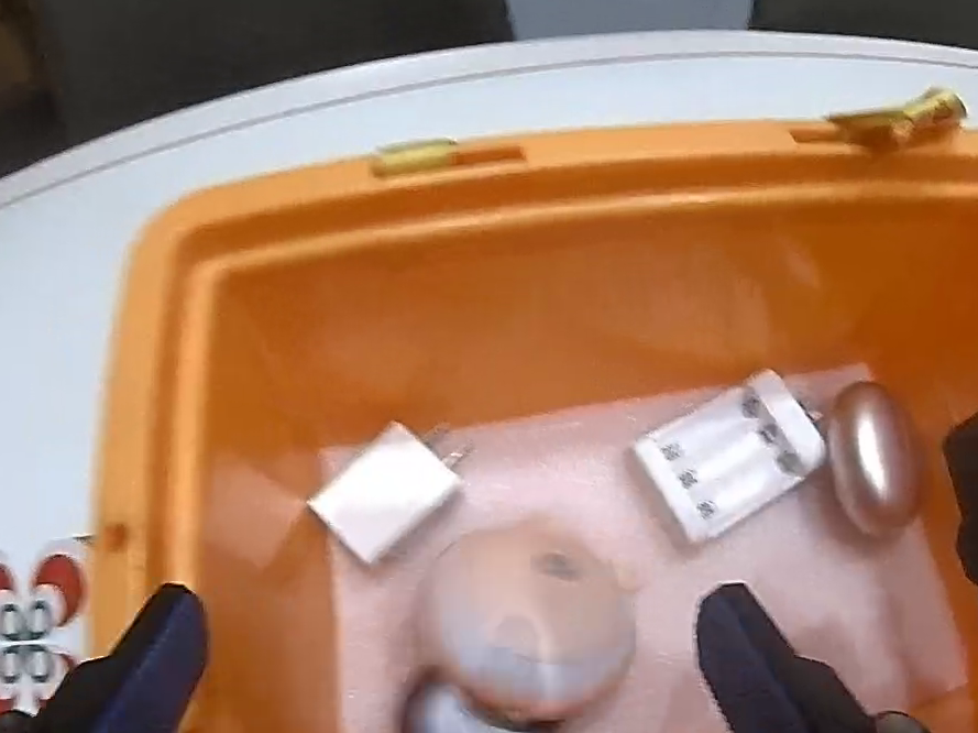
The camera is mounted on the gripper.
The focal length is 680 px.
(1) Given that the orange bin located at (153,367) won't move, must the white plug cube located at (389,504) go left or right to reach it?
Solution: Left.
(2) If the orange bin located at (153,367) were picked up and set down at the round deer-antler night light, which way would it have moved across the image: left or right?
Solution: Right.
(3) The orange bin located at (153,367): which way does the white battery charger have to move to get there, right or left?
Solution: Left.
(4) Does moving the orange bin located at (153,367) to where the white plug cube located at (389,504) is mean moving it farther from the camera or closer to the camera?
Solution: Farther.
